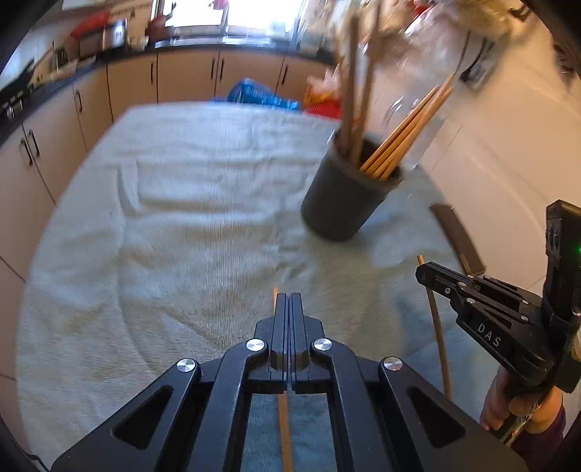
### Does the surface at x=335, y=184 appear closer to the camera than the thin wooden chopstick at x=283, y=428 in this picture?
no

### Check if the surface at x=307, y=418 is closer to camera than the surface at x=236, y=68.
yes

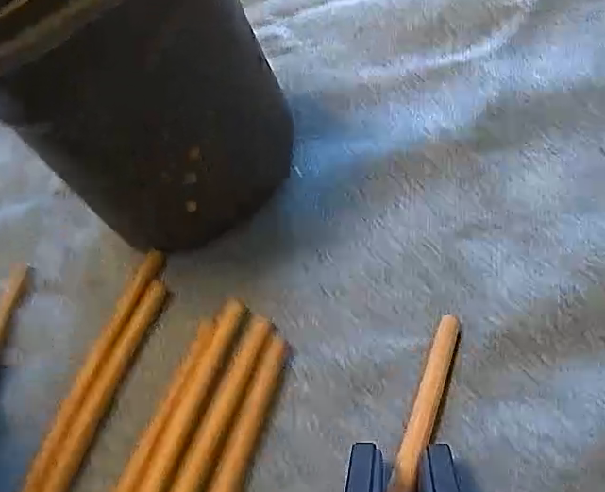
### Does the surface at x=383, y=347 appear closer to the camera than the surface at x=553, y=488 in this picture?
no

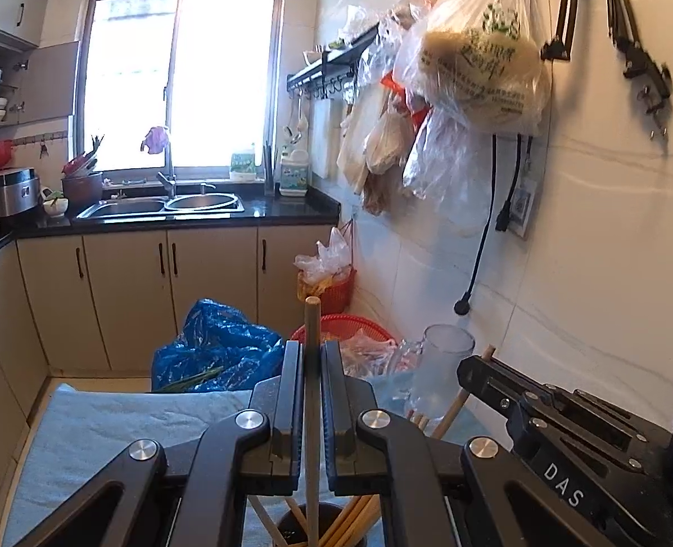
### Does the blue bag at x=215, y=343 appear closer to the camera than the surface at x=242, y=216 in this picture?
yes

